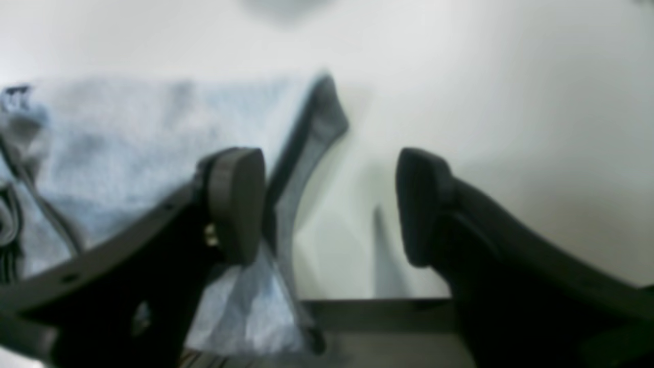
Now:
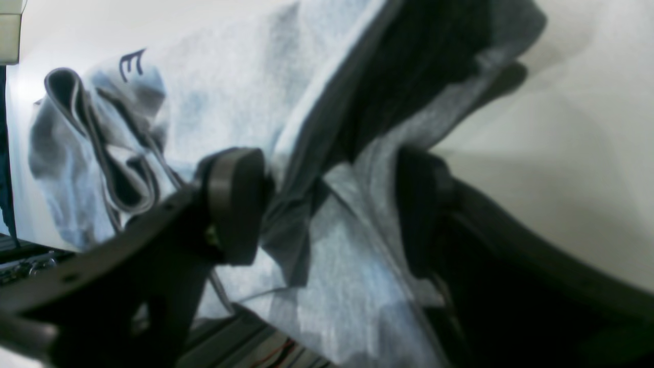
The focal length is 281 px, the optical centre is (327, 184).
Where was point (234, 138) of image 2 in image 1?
[130, 177]
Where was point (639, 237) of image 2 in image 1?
[395, 243]
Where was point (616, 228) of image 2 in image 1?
[385, 239]
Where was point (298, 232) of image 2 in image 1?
hidden
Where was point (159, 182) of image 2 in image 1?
[24, 212]
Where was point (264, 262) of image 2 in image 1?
hidden
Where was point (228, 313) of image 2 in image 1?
hidden
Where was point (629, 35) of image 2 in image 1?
[386, 138]
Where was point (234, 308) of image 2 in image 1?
hidden
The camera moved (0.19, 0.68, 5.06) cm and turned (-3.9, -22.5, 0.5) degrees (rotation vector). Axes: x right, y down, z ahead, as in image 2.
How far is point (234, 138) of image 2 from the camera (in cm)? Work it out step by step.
Same point in image 1: (130, 177)
Lens distortion: small
Without the rotation = (130, 177) rotated by (3.9, 22.5, -0.5) degrees = (264, 161)
Disparity in x = 264 − 234 = 30 px
Pixels from centre = 264 − 327 = -63 px
Depth = (focal length × move right − pixels from centre × move ahead) / disparity = (281 × 0.19 − (-63) × 5.06) / 30 = (53.39 − (-318.78)) / 30 = 372.17 / 30 = 12.4 cm
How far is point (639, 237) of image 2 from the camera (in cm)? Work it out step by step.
Same point in image 1: (395, 243)
Lens distortion: too large to triangulate
Depth by eye ≈ 8.3 cm
